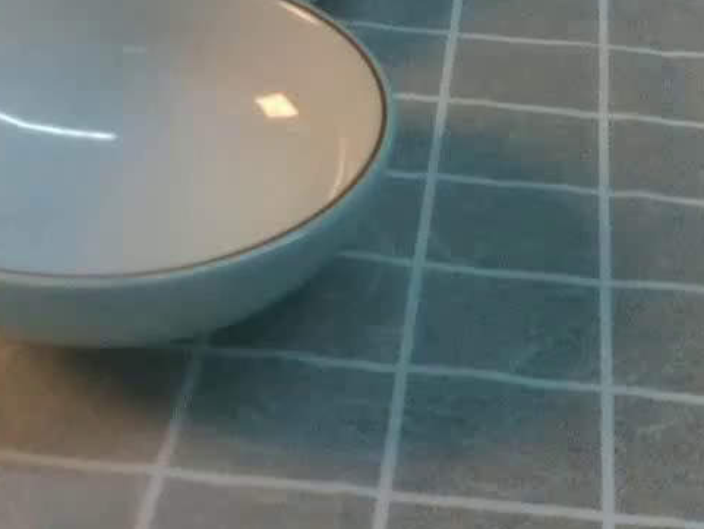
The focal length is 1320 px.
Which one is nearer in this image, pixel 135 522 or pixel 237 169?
pixel 135 522

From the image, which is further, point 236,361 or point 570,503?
point 236,361

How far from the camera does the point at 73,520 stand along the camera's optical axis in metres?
0.28

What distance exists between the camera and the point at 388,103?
312 mm

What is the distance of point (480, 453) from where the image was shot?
0.956 feet

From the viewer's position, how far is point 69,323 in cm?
27.4

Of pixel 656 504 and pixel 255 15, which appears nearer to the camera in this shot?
pixel 656 504

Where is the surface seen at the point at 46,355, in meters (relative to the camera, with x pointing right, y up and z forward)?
(-0.070, -0.021, 0.314)

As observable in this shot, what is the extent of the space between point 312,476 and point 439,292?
6.7cm

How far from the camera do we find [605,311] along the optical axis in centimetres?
32.7

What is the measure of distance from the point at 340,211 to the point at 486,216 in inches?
3.25

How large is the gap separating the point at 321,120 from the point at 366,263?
0.04 m

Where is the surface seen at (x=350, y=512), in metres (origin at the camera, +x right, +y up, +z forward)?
(0.000, -0.052, 0.279)

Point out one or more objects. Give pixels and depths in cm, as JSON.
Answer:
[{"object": "bowl", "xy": [98, 147], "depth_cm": 36.2}]

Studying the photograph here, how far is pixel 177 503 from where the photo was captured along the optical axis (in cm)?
28.1

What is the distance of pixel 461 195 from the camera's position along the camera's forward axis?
0.36m

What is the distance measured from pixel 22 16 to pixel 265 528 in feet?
0.52

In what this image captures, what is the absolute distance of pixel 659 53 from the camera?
41.8 centimetres
